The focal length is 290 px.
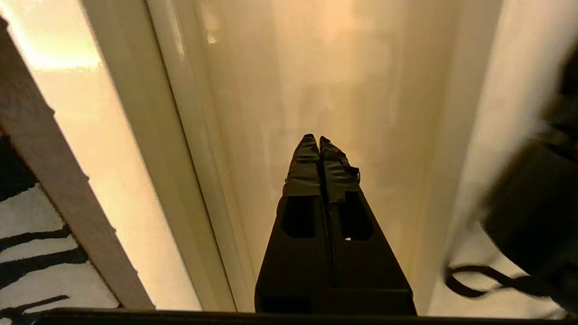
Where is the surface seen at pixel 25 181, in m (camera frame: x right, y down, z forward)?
(-0.450, 0.032, 0.495)

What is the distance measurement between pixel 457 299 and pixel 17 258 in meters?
0.740

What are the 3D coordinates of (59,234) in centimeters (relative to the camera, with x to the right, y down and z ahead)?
(-43.7, 13.5, 55.3)

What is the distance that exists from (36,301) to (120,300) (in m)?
0.156

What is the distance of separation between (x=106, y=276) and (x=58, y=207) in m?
0.192

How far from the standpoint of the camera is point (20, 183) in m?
0.495

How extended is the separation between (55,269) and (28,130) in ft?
0.991

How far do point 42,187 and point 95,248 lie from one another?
0.517 ft

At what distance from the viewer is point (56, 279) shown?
600mm

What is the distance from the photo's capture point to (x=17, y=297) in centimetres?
60.1

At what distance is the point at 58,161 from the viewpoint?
49.3cm

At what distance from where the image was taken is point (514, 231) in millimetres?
98

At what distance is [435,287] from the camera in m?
0.147

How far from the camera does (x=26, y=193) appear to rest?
0.505 meters

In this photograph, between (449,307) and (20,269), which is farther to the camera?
(20,269)

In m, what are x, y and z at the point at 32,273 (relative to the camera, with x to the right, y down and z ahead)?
(-0.512, 0.221, 0.581)

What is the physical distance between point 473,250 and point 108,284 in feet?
2.400

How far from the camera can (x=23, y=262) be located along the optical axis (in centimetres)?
56.5

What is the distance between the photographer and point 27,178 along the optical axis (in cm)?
49.3
